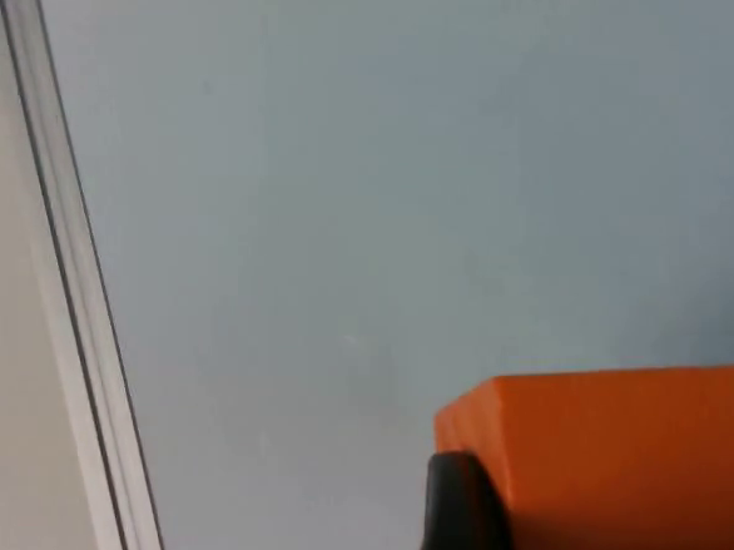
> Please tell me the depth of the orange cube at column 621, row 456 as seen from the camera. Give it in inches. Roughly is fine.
The depth is 4 in.
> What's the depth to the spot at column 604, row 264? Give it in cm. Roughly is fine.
I'd estimate 25 cm.
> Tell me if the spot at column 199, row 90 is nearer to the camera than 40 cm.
Yes
